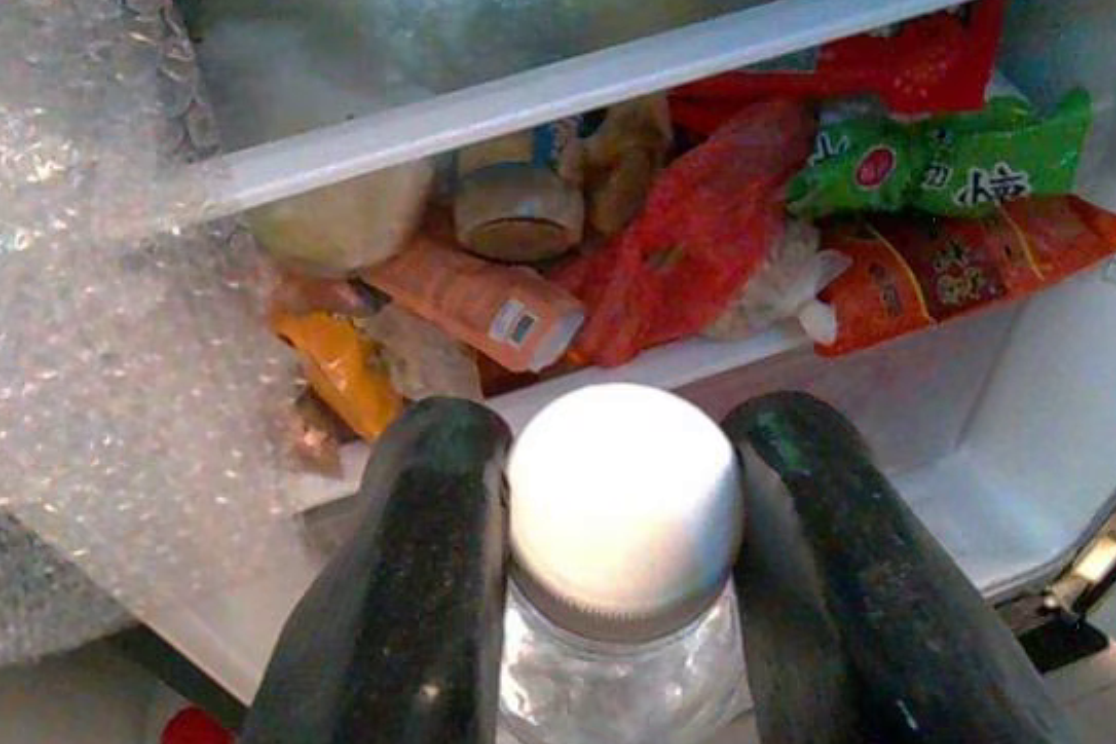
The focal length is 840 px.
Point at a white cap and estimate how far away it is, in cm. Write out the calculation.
Position in the image: (625, 496)
Edges: (624, 385), (624, 640)
Size in the image = 640 - 385 = 255 px
True size ≈ 2.6 cm
Distance = focal length * true size / size in the image = 840 * 2.6 / 255 = 8.6 cm
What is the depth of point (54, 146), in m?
0.192
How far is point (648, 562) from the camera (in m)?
0.082
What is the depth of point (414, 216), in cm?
49.7
